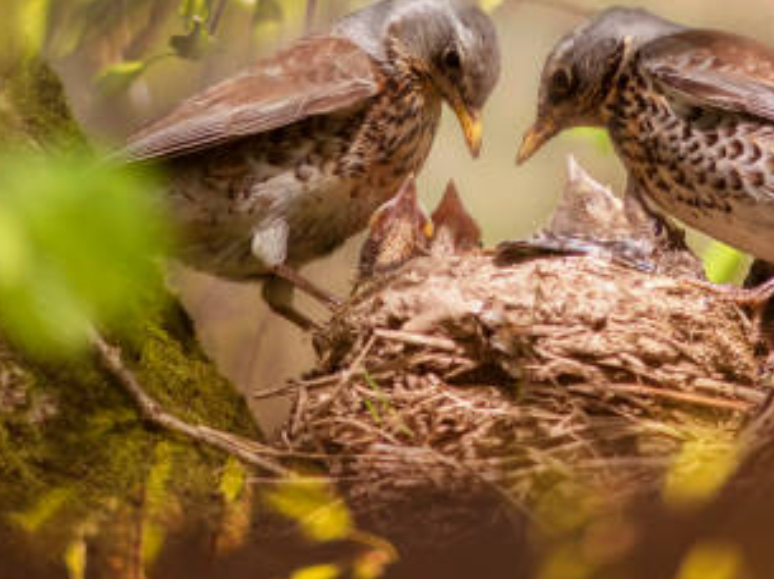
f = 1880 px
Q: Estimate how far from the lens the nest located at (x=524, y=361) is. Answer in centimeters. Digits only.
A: 61.4
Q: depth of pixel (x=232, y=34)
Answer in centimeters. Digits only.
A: 61.1
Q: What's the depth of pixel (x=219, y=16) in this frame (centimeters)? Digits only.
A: 60.6
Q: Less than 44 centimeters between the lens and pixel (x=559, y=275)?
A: No.
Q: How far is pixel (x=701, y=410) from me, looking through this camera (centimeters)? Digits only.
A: 60.5
